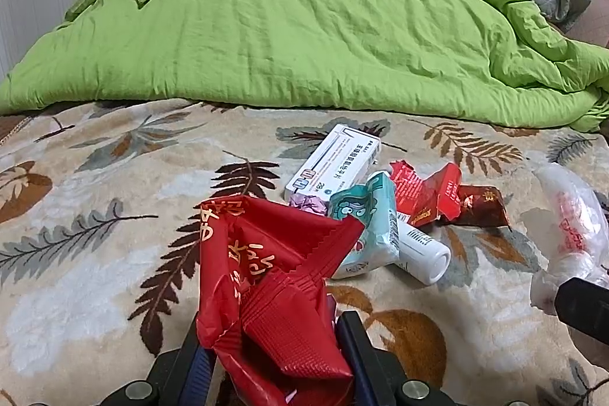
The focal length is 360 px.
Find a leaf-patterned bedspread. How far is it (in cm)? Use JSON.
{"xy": [47, 278], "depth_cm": 23.7}
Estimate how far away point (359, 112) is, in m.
0.491
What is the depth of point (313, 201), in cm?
28.5
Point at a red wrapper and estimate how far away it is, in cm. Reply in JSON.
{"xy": [268, 257], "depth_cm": 12.5}
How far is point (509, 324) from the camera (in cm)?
20.3
